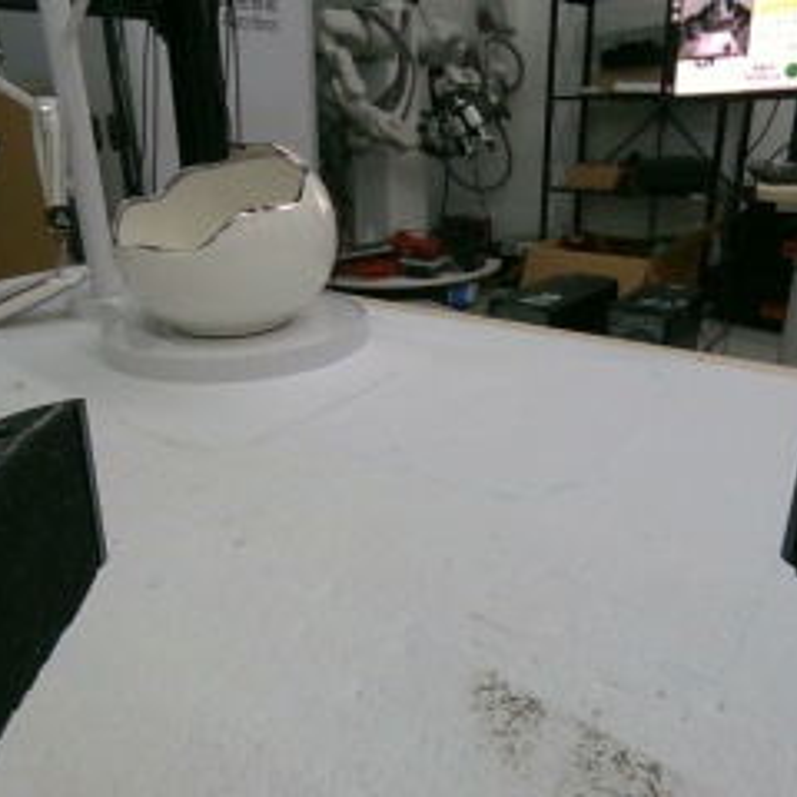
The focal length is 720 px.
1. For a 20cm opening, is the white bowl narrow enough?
yes
